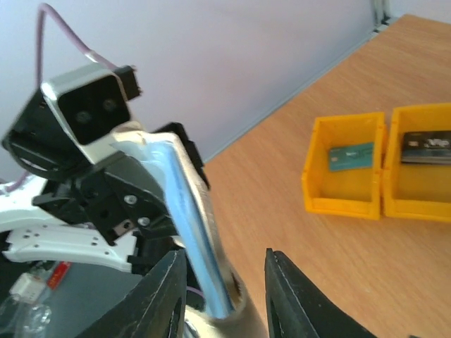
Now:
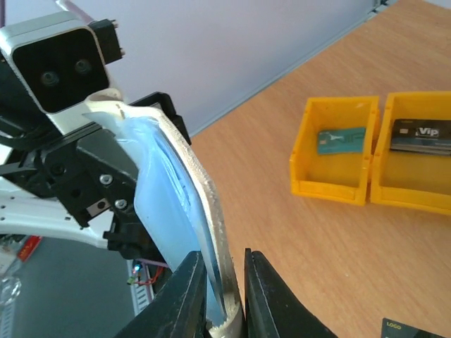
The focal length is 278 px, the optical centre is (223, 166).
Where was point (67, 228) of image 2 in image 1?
[93, 253]
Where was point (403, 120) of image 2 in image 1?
[412, 132]
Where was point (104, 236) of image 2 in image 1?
[128, 260]
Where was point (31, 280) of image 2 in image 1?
[60, 308]
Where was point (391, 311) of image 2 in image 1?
[416, 328]
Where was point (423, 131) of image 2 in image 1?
[432, 142]
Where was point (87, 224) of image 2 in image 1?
[114, 244]
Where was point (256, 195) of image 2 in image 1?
[272, 215]
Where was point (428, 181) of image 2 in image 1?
[443, 192]
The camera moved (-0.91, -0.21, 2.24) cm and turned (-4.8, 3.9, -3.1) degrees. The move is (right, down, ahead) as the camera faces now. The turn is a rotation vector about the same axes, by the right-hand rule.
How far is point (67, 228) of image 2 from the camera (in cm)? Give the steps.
Same point in image 1: (93, 253)
Lens distortion: small
With the camera's turn undone = (93, 253) rotated by (4.8, -3.9, 3.1) degrees = (68, 223)
Disparity in y = 223 - 228 = -5 px, too small to triangulate
Depth by eye ≈ 42.6 cm
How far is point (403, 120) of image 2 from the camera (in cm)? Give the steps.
Same point in image 1: (412, 132)
Lens distortion: small
With the camera's turn undone = (412, 132) rotated by (4.8, -3.9, 3.1) degrees = (390, 120)
Disparity in x = 390 - 403 = -13 px
Pixels from centre = 390 - 223 = 167 px
Depth = (focal length · move right - pixels from centre · move ahead) / disparity = (278 · (-0.91) - 167 · 2.24) / (-13) = (-252.98 - 374.08) / (-13) = -627.06 / (-13) = 48.2 cm
